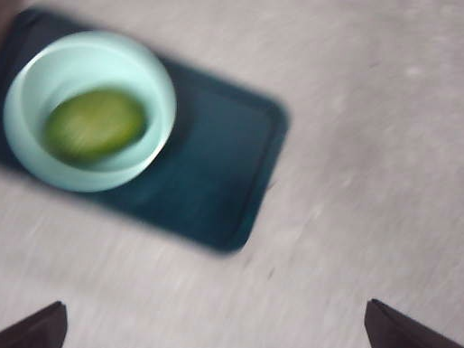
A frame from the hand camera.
[request] How far left or right of the fingertips is the avocado?
[reply] Left: 95 mm.
[request] Would the avocado remain out ahead of the end effector after it moves 350 mm forward?
[reply] No.
[request] How far off is the tray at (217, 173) from whoever took this picture?
[reply] 378 mm.
[request] From the hand camera, give the avocado's vertical offset from the gripper centerline.
[reply] Up: 24 mm.
